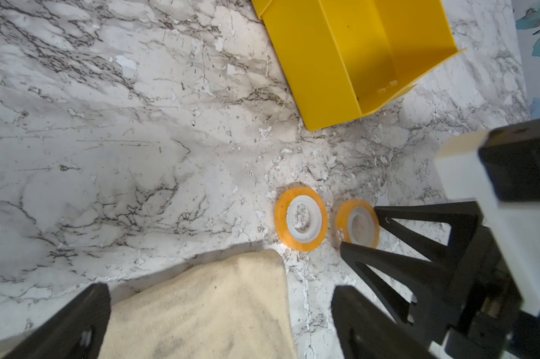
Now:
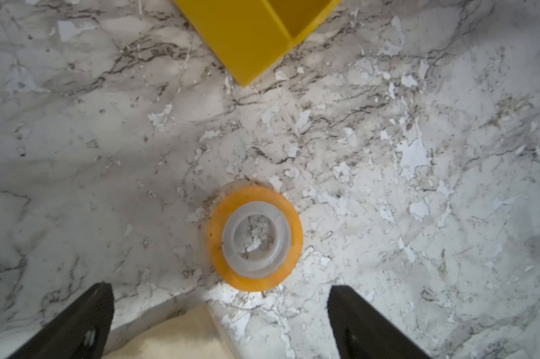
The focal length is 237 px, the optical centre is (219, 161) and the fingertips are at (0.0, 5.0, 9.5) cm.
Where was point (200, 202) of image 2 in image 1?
[274, 187]
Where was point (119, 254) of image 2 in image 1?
[227, 202]
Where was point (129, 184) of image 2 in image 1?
[241, 162]
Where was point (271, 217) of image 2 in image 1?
[311, 210]
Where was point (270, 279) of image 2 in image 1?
[307, 246]
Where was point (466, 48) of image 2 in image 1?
[410, 153]
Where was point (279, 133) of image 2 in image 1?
[320, 163]
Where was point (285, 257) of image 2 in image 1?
[317, 235]
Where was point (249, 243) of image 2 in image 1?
[295, 222]
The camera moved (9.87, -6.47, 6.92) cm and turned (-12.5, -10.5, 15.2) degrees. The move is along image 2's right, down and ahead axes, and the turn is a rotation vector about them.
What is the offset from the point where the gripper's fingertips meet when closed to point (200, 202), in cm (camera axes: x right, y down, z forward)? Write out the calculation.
In image 1: (274, 187)
Lens distortion: small
Without the rotation = (274, 187) rotated by (12.5, 10.5, -15.2) degrees = (321, 113)
Disparity in x = 321 − 200 = 121 px
Pixels from centre = 321 − 219 = 102 px
Depth = (focal length × move right − pixels from centre × move ahead) ÷ disparity = (237 × 9.87 − 102 × 6.92) ÷ 121 = (2339.19 − 705.84) ÷ 121 = 1633.35 ÷ 121 = 13.5 cm
Right of the camera = (x − centre x) × depth ÷ focal length = (200 − 219) × 13.5 ÷ 237 = -1.1 cm
Down from the camera = (y − centre y) × depth ÷ focal length = (202 − 161) × 13.5 ÷ 237 = 2.3 cm
From the fingertips = (right, down, depth) − fingertips = (-1.1, 2.3, 13.5) − (0.0, 5.0, 9.5) = (-1.1, -2.7, 4.0) cm
Would the fingertips close on that exact spot? no
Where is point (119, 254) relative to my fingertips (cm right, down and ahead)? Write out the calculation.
In image 1: (227, 202)
Lens distortion: small
Without the rotation = (227, 202) rotated by (12.5, 10.5, -15.2) degrees = (274, 141)
Disparity in x = 274 − 119 = 155 px
Pixels from centre = 274 − 219 = 55 px
Depth = (focal length × move right − pixels from centre × move ahead) ÷ disparity = (237 × 9.87 − 55 × 6.92) ÷ 155 = (2339.19 − 380.6) ÷ 155 = 1958.59 ÷ 155 = 12.6 cm
Right of the camera ≈ -5.4 cm
Down from the camera ≈ 4.6 cm
From the fingertips = (right, down, depth) − fingertips = (-5.4, 4.6, 12.6) − (0.0, 5.0, 9.5) = (-5.4, -0.4, 3.1) cm
Would the fingertips close on that exact spot? no
